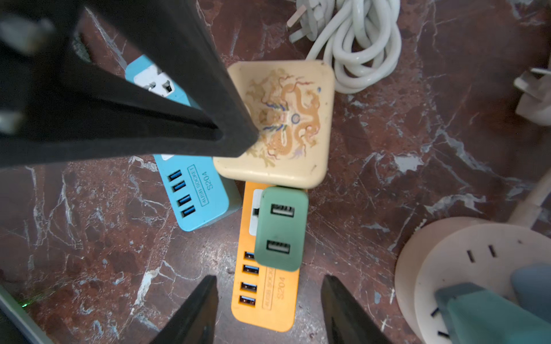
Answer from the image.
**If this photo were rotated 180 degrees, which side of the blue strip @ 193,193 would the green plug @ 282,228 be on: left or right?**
Left

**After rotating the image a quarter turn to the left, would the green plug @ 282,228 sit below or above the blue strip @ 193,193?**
Above

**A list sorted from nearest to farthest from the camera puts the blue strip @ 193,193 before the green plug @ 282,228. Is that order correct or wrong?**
Wrong

